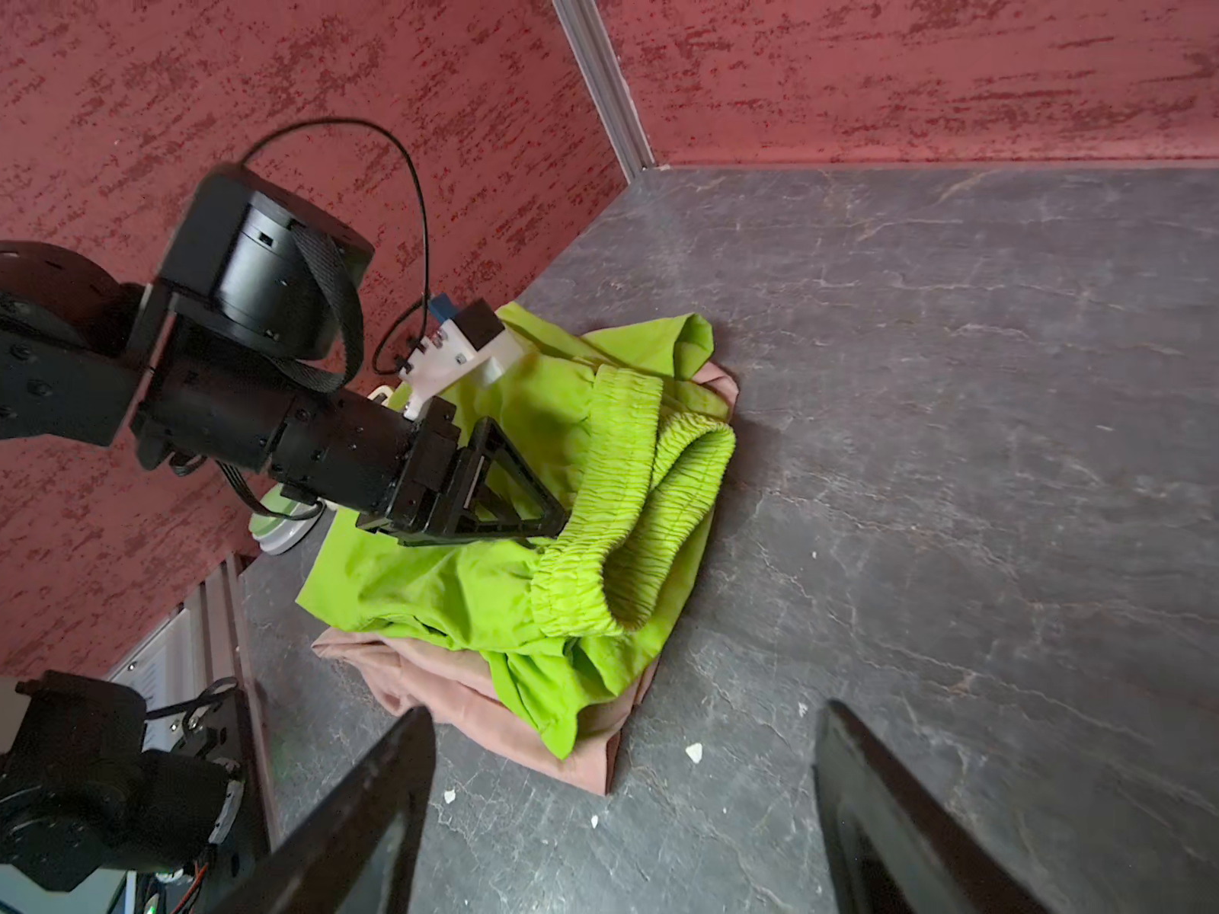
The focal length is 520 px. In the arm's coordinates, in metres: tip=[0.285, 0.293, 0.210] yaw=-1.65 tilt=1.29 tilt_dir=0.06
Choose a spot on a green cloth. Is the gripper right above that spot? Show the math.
Green cloth: at (567, 607)
Where the gripper would land: (815, 880)
Offset right in the image: about -0.086 m
Offset up in the image: about 0.106 m
Image right, in the arm's axes = (cos(yaw), sin(yaw)) = (cos(-1.65), sin(-1.65)) = (-0.079, -0.997)
Image up, in the arm's axes = (-sin(yaw), cos(yaw)) = (0.997, -0.079)
Move = offset right * image right + offset up * image up = -0.086 * (-0.079, -0.997) + 0.106 * (0.997, -0.079) = (0.112, 0.077) m
New position = tip + move = (0.285, 0.293) + (0.112, 0.077) = (0.397, 0.370) m
Length of the move = sqrt(0.112^2 + 0.077^2) = 0.136 m
Lined up (within 0.02 m)? 0.136 >= 0.02, so no
